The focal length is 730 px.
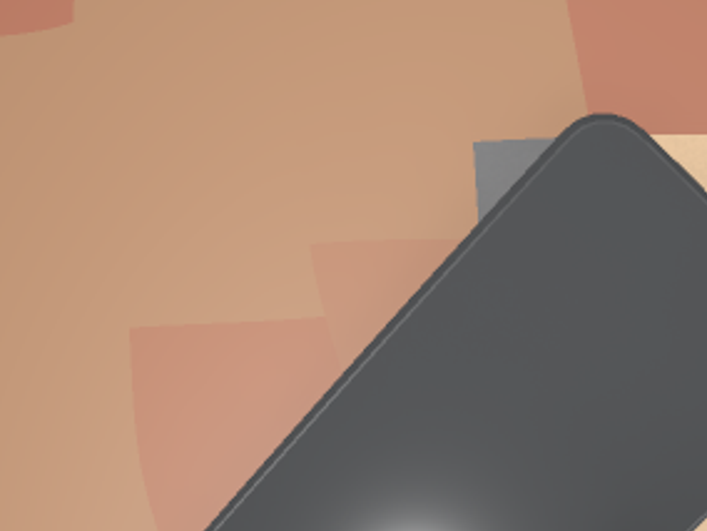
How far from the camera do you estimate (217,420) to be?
0.485ft

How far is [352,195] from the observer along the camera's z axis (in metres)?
0.138

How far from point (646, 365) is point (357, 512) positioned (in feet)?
0.199

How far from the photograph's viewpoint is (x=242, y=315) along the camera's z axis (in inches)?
5.70

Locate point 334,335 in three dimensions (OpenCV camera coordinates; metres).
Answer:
(-0.004, 0.014, 0.141)

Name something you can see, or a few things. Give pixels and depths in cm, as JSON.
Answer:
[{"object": "phone", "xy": [516, 447], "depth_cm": 12.6}]

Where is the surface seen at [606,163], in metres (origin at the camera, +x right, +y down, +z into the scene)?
(0.043, -0.018, 0.119)

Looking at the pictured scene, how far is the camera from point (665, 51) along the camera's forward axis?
0.405 ft

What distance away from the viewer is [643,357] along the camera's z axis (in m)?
0.120

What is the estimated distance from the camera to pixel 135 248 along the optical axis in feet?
0.489

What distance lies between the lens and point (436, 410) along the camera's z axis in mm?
128

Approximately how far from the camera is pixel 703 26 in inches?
4.78
